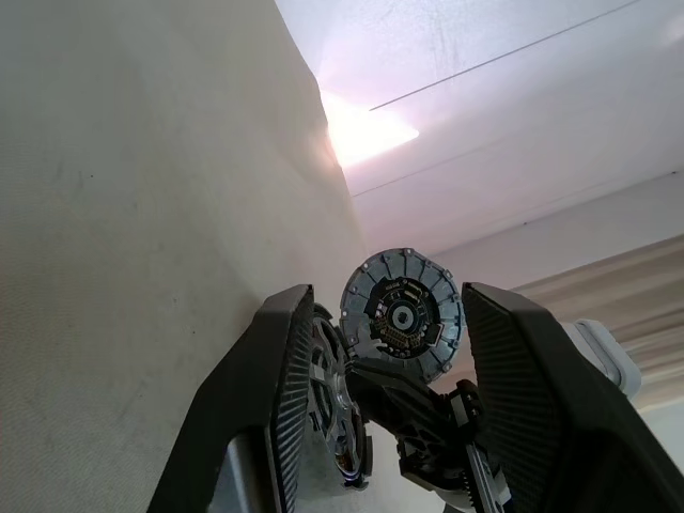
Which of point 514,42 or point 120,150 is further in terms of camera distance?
point 514,42

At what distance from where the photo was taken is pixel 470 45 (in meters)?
0.96

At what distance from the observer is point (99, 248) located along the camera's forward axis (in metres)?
0.14

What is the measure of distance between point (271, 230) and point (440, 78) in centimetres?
89.4

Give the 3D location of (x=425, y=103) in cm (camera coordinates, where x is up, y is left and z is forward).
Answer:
(41.2, -22.8, 110.2)

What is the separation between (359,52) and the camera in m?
0.95

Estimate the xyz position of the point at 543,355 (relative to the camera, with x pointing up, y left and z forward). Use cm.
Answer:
(-1.6, -3.3, 6.8)

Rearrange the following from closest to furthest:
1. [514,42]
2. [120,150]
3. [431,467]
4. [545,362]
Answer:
[545,362] → [120,150] → [431,467] → [514,42]

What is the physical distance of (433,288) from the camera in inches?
8.99

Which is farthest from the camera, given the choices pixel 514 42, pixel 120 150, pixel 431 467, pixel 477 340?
pixel 514 42

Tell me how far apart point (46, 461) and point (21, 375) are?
0.02 metres

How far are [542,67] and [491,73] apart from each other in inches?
5.09

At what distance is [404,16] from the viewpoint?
2.889 feet

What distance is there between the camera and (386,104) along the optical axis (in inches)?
42.97

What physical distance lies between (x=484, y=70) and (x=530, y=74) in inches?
5.02

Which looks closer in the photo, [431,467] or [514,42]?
[431,467]

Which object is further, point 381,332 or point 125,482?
point 381,332

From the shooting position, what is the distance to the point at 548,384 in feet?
0.21

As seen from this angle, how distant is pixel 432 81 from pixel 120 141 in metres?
1.00

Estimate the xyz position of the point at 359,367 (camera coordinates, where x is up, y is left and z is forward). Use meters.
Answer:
(-0.057, -0.011, 0.222)

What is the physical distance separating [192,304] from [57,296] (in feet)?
0.22

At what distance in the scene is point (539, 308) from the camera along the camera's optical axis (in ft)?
0.26

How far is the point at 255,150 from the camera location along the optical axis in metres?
0.34
